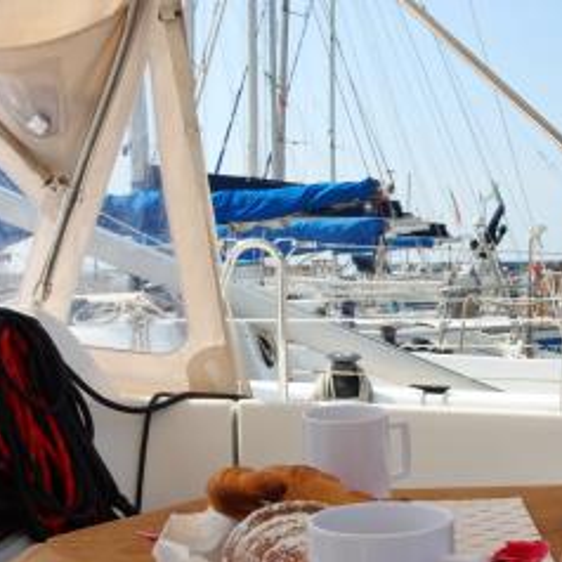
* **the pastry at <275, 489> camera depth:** 88.8 centimetres
